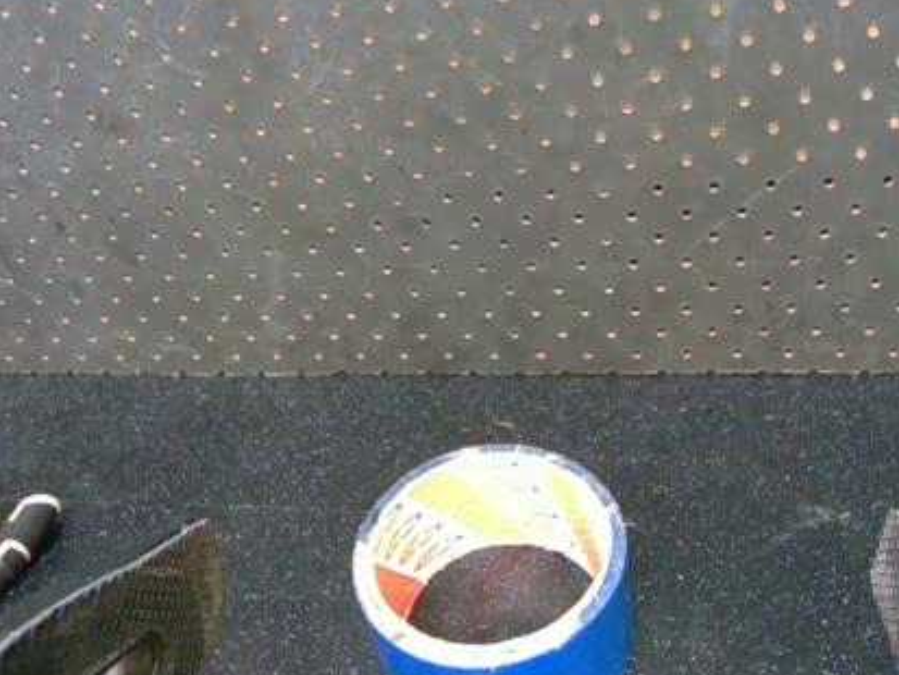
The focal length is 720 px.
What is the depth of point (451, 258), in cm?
37.0
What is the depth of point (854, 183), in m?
0.327
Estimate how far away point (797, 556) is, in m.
0.274
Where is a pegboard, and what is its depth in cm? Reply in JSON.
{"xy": [754, 138], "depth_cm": 32.4}
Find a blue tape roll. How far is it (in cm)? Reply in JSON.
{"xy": [569, 656], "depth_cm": 20.2}
